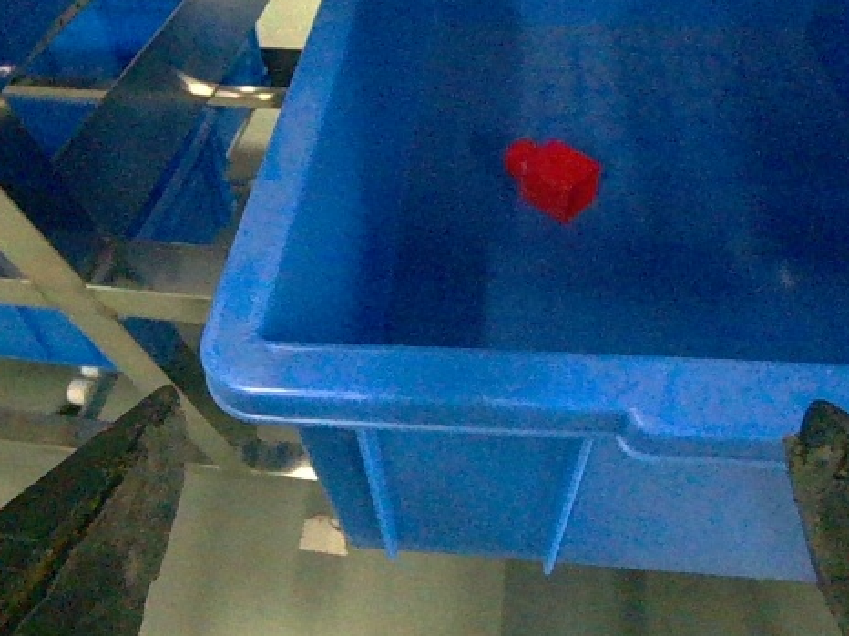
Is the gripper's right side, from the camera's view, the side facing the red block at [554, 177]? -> yes
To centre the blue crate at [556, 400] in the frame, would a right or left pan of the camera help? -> right
